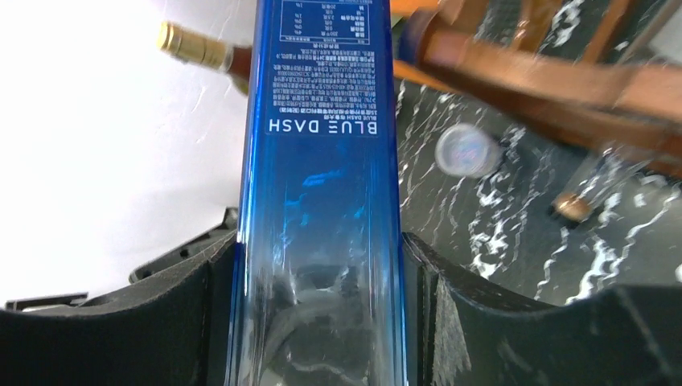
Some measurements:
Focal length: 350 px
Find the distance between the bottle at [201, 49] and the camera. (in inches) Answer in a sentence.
The bottle at [201, 49] sits 14.3 inches from the camera.

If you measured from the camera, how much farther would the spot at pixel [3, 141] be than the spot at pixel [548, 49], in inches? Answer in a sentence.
Subtracting the depth of the spot at pixel [548, 49] from that of the spot at pixel [3, 141] gives 8.6 inches.

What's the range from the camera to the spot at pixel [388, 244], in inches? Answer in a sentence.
The spot at pixel [388, 244] appears at a camera distance of 4.9 inches.

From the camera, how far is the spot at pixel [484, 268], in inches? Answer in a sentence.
From where the picture was taken, the spot at pixel [484, 268] is about 16.4 inches away.

